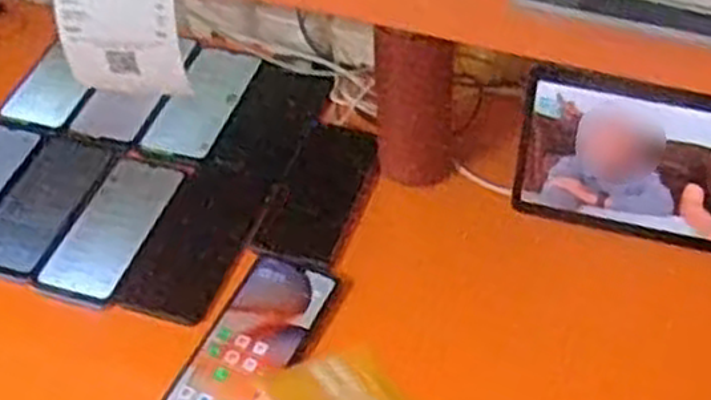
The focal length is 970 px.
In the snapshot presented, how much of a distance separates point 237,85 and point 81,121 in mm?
150

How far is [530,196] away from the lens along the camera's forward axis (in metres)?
0.83

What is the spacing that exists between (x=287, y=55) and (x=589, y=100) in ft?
1.14

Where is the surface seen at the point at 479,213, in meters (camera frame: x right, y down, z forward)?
(0.109, 0.012, 0.851)

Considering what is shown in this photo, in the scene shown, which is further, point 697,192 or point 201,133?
point 201,133

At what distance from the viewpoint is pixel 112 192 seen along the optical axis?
887 mm

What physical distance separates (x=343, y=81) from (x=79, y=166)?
261mm

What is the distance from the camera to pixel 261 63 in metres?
0.97

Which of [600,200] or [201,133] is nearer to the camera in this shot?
[600,200]

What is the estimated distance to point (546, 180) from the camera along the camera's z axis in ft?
2.69

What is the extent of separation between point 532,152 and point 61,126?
17.68 inches

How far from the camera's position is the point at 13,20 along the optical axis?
103.9 centimetres

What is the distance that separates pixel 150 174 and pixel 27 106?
0.16 metres

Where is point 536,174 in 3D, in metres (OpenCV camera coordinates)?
(0.154, -0.022, 0.817)

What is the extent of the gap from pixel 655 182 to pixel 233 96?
408mm

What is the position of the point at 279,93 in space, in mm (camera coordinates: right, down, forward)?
(-73, -103, 949)

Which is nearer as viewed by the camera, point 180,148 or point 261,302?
point 261,302

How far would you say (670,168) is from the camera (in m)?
0.78

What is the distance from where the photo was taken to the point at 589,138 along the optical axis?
2.456 ft

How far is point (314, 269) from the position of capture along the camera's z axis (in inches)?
31.94

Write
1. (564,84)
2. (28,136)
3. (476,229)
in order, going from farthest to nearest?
(28,136) > (476,229) > (564,84)

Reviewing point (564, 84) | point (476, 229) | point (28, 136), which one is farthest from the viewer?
point (28, 136)

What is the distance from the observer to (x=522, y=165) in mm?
813
